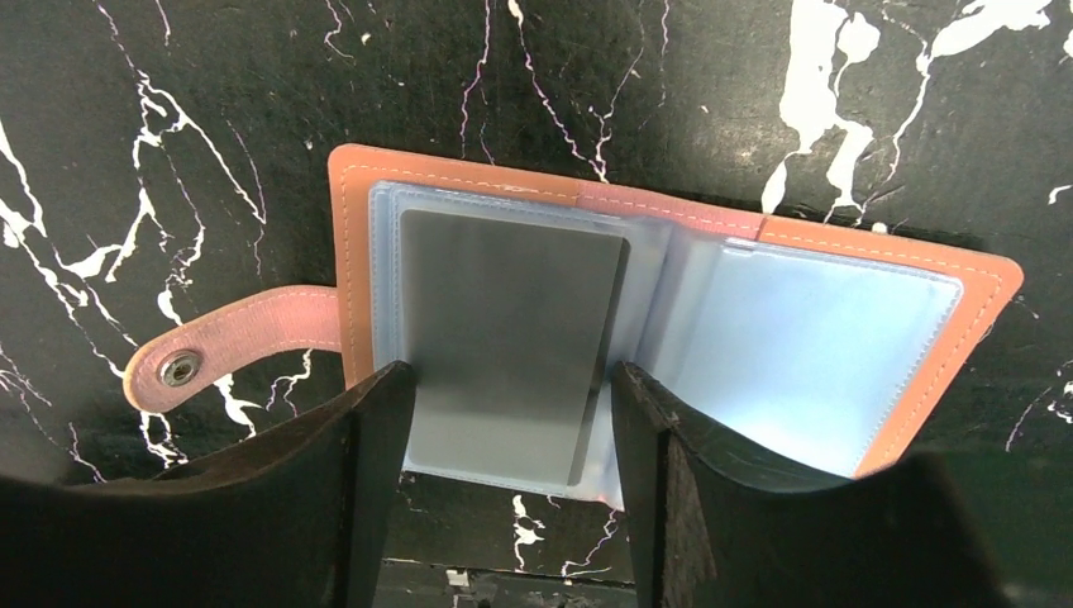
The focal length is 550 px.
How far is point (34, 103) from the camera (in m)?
0.133
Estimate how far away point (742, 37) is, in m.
0.110
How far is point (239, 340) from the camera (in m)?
0.145
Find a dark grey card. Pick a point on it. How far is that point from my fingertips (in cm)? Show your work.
Where the fingertips would meet: pixel (508, 374), depth ≈ 14.9 cm
Dark grey card: pixel (511, 284), depth ≈ 13.6 cm
Forward = object depth - fingertip depth = 13.6 - 14.9 = -1.3 cm
Right of the fingertips ≈ 0.2 cm
Down from the fingertips ≈ -2.4 cm
Total distance = √(forward² + right² + down²) = √((-1.3)² + 0.2² + (-2.4)²) = 2.7 cm
